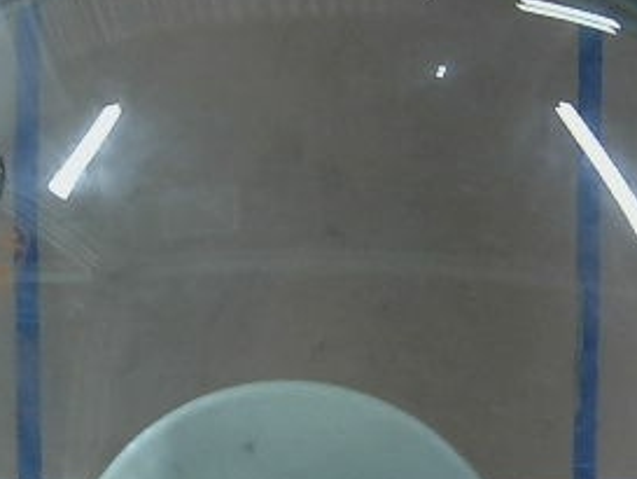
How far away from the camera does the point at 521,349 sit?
1.526 feet

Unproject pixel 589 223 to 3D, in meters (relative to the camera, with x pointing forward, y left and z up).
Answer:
(0.397, -0.096, 0.006)

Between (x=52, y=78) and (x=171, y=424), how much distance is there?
8.8 cm

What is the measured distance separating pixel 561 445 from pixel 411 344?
0.08 metres

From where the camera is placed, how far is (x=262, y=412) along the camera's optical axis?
0.545 feet

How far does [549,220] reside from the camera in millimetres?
410

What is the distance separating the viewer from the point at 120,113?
0.773 feet

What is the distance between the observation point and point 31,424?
1.393ft

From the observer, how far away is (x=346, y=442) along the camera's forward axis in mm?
164

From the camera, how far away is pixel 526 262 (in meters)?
0.45

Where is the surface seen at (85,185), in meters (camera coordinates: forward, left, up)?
(0.246, 0.054, 0.012)

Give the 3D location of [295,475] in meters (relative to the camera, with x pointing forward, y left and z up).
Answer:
(0.162, 0.004, -0.035)

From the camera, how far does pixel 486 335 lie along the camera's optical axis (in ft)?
1.51

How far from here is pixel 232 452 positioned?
0.16 meters

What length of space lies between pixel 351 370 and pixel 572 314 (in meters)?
0.09

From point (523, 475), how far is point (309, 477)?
33.1 cm

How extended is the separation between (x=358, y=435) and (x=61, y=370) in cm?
26.1
